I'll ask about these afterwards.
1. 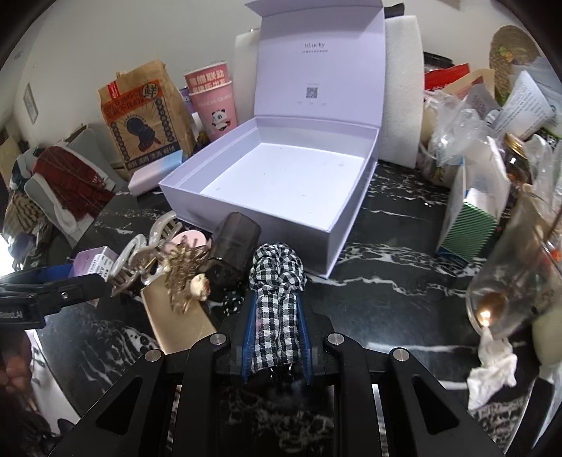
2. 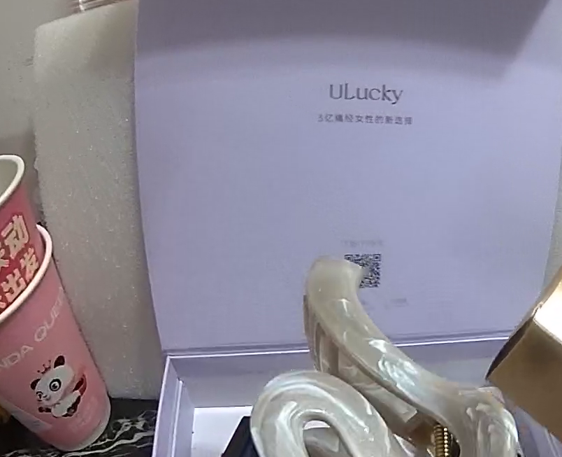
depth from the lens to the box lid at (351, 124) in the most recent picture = 7.9 inches
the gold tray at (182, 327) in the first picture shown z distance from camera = 5.3 inches
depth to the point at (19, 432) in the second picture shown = 9.9 inches
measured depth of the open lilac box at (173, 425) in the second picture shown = 8.5 inches
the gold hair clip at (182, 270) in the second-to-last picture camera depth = 6.2 inches
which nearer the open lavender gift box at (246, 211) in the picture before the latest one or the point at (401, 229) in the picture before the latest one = the open lavender gift box at (246, 211) in the picture before the latest one
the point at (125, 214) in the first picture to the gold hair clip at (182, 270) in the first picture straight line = 10.7 inches
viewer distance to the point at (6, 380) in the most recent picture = 7.1 inches
